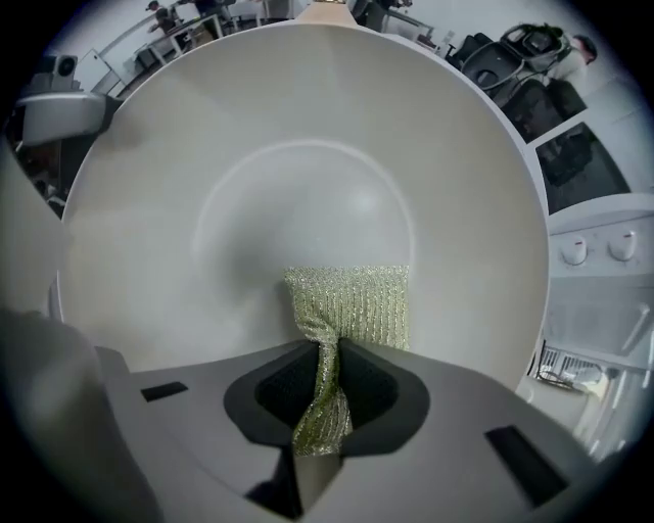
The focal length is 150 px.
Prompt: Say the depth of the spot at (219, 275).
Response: Depth: 11.8 centimeters.

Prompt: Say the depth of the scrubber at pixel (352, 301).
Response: Depth: 11.3 centimeters.

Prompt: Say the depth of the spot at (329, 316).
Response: Depth: 11.0 centimeters.

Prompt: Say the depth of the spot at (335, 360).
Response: Depth: 9.8 centimeters.

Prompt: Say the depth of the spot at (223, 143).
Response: Depth: 11.1 centimeters.

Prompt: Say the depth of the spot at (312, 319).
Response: Depth: 10.7 centimeters.

